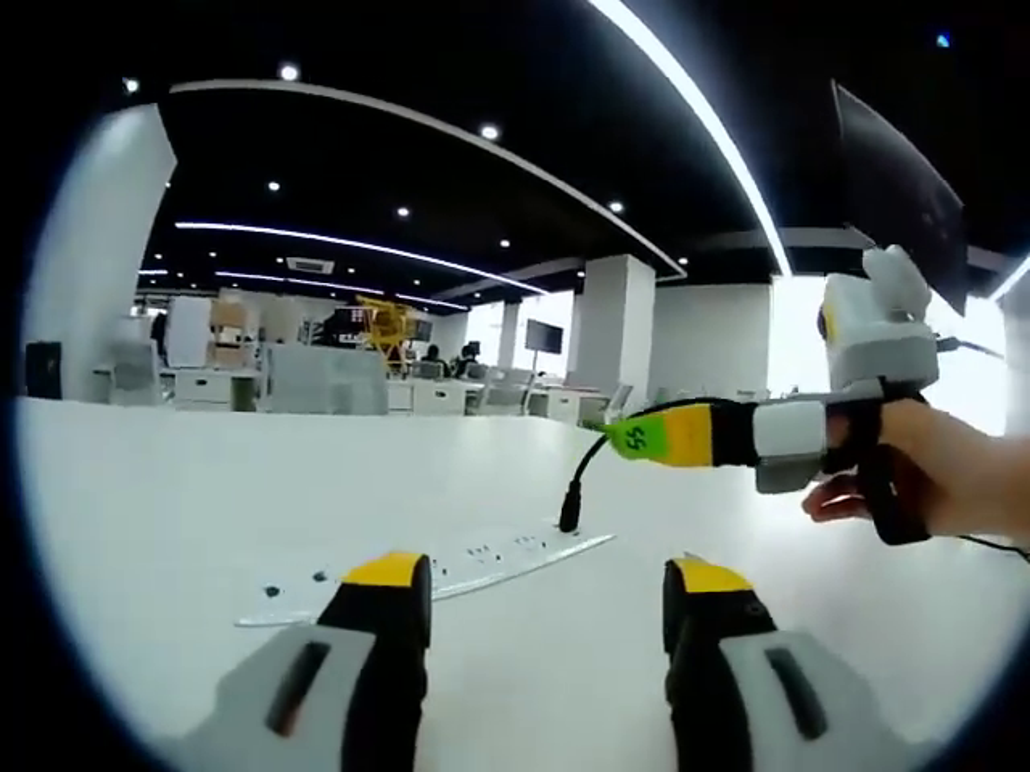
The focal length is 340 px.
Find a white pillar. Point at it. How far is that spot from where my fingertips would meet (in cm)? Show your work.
Where the fingertips would meet: pixel (532, 526), depth ≈ 12.4 cm
White pillar: pixel (617, 317), depth ≈ 398.1 cm
Forward = object depth − fingertip depth = 398.1 − 12.4 = 385.7 cm
Right of the fingertips ≈ 94.4 cm
Down from the fingertips ≈ -100.2 cm
Total distance = √(forward² + right² + down²) = √(385.7² + 94.4² + (-100.2)²) = 409.5 cm
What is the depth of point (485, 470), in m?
0.434
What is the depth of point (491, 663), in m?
0.120
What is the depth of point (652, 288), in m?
4.260
